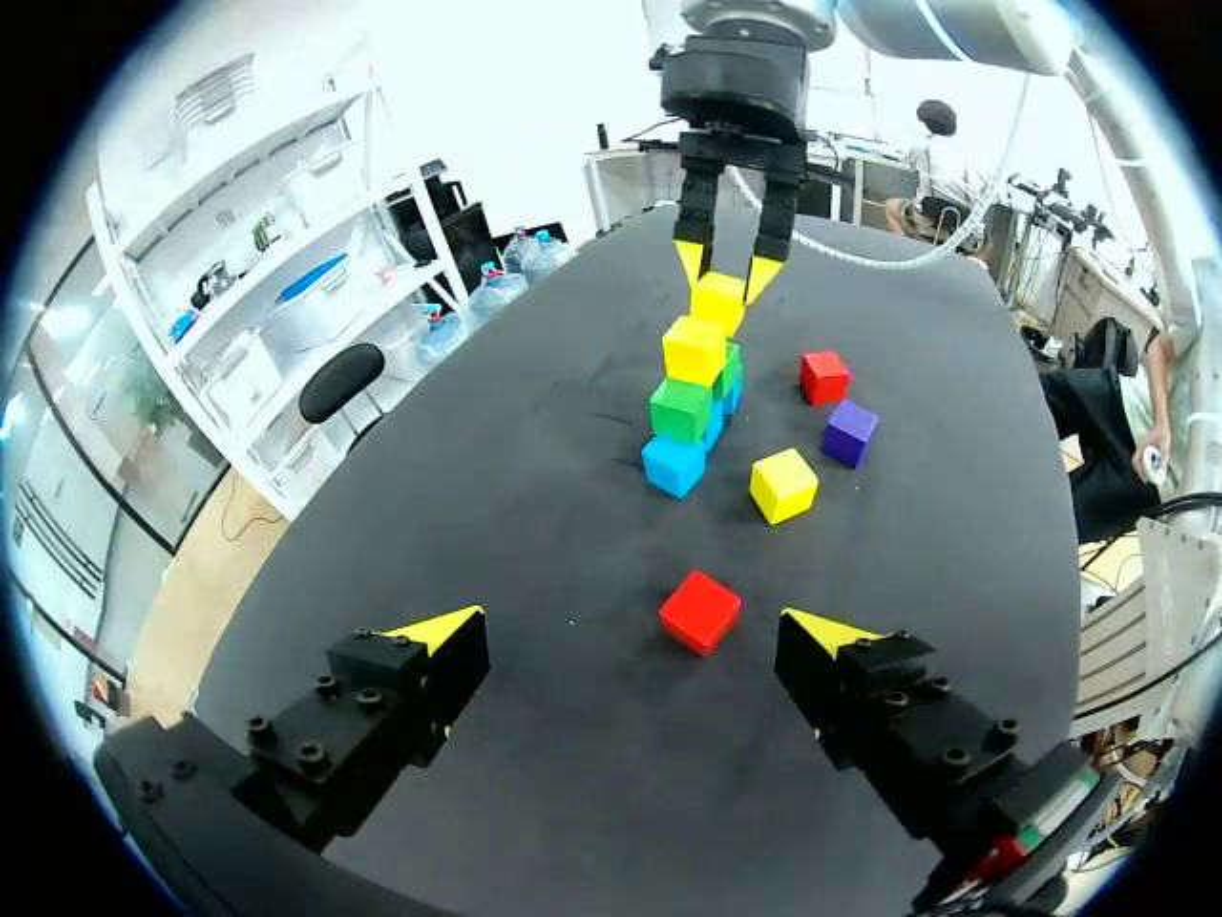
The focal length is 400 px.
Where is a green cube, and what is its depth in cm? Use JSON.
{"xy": [680, 409], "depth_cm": 23.6}
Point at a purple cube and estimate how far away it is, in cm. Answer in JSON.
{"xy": [850, 428], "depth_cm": 24.1}
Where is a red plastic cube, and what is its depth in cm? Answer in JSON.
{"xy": [701, 610], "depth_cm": 18.7}
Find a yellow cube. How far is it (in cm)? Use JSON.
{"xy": [783, 478], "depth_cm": 22.7}
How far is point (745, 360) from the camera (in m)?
0.349
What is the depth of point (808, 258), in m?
0.482
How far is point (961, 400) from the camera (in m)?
0.277
